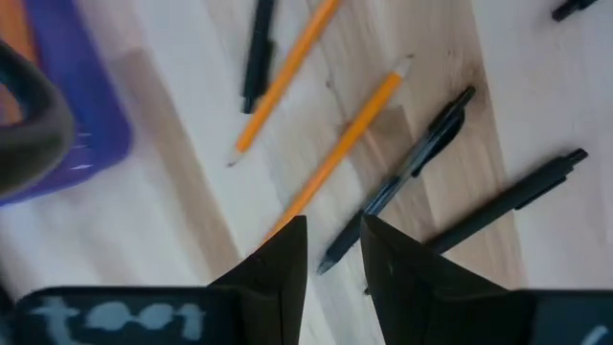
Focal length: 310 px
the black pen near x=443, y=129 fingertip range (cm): 9.5
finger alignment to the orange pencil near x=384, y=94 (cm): right 3.1, up 3.9
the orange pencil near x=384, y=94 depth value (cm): 16.9
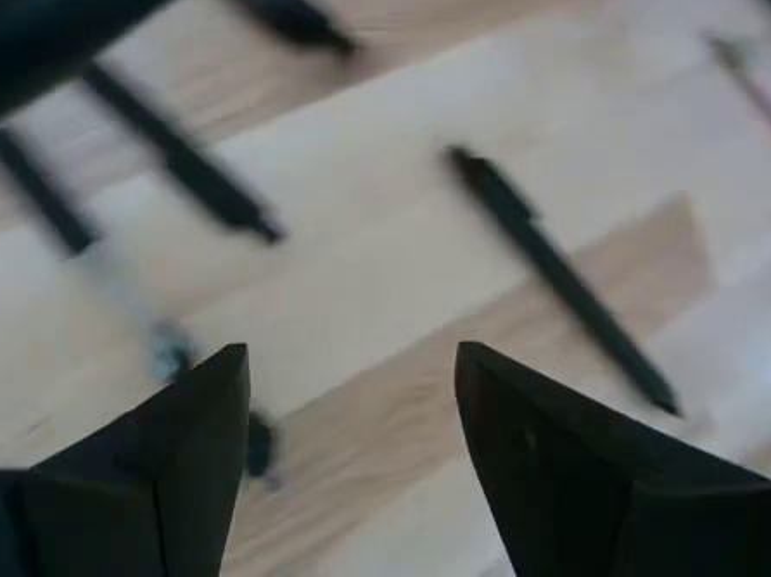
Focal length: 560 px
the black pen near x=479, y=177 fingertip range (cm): 11.5
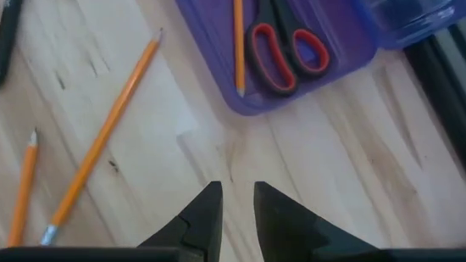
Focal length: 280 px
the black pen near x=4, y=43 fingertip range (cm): 20.9
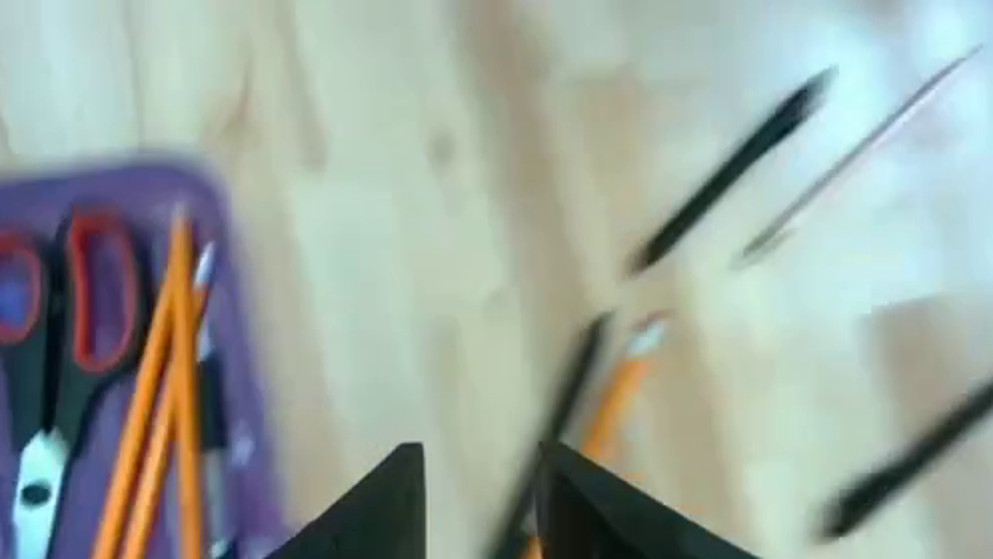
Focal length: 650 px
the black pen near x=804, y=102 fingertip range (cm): 32.3
